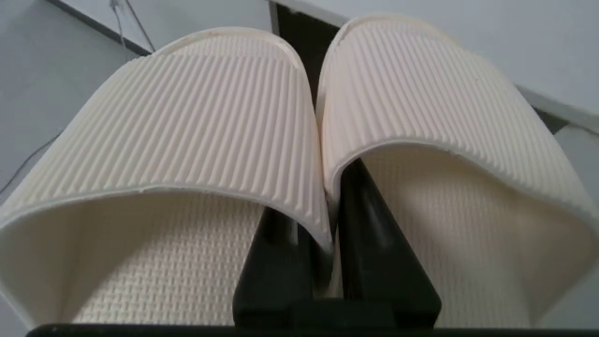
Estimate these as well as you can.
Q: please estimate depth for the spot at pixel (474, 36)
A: around 27.3 cm
